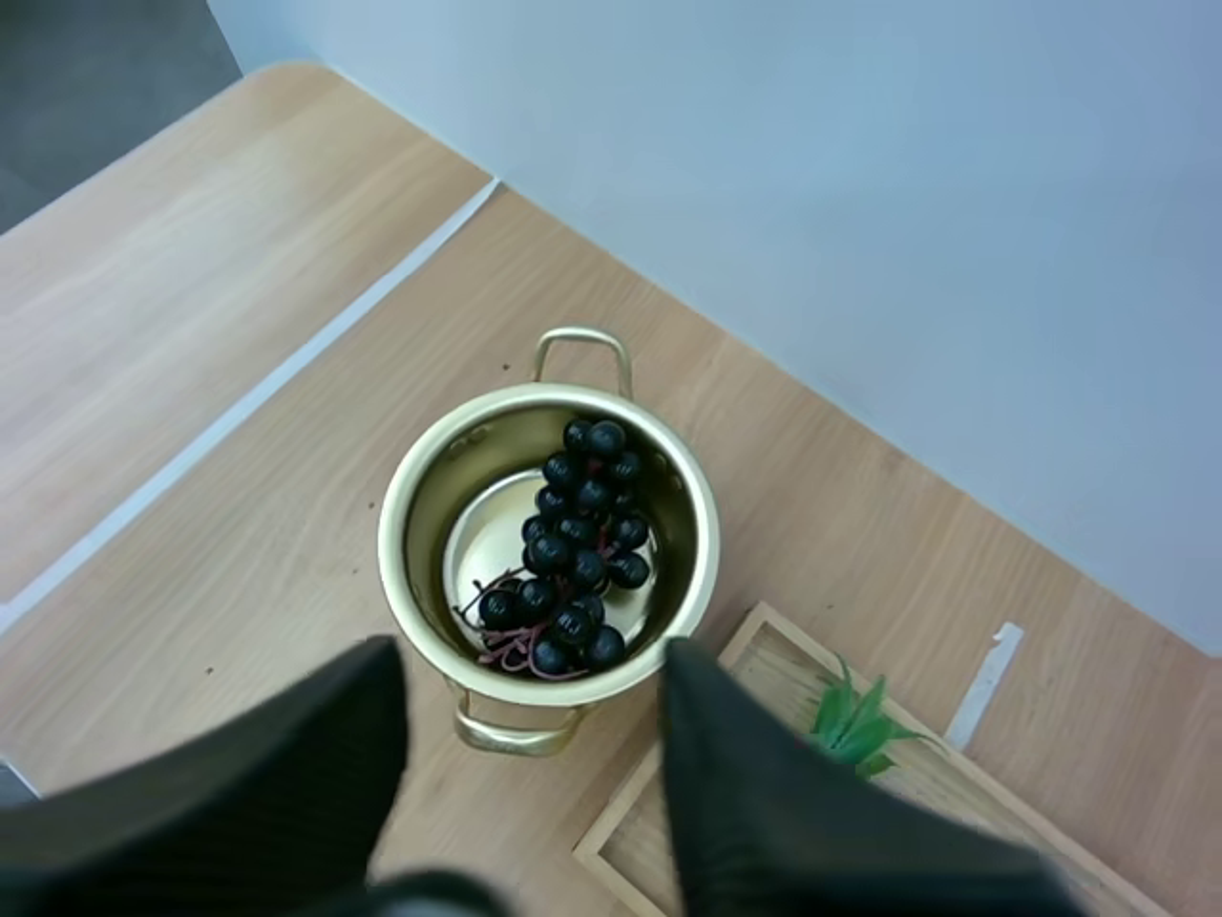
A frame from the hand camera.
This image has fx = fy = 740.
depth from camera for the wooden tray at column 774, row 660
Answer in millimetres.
Looks like 406 mm.
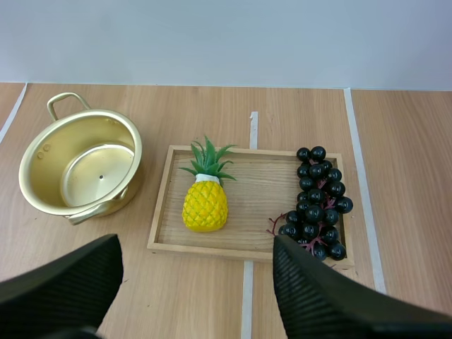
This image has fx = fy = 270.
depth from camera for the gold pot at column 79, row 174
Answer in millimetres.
Looks like 431 mm.
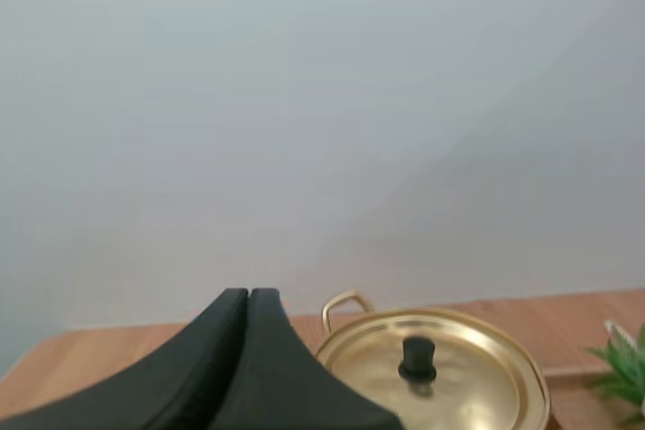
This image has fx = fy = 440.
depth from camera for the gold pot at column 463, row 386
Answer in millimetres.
Looks like 310 mm.
